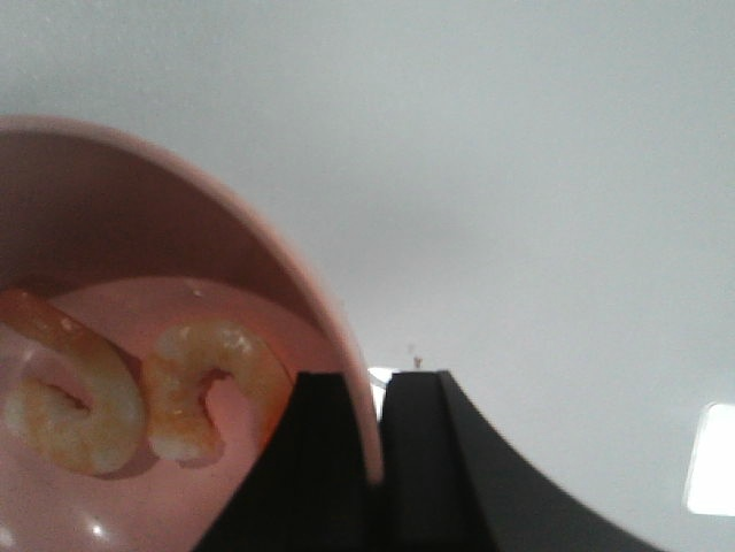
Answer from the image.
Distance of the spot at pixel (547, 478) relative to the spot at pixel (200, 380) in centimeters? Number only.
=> 10.6
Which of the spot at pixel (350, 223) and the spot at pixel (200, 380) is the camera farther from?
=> spot at pixel (350, 223)
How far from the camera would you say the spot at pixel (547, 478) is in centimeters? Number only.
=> 7.8
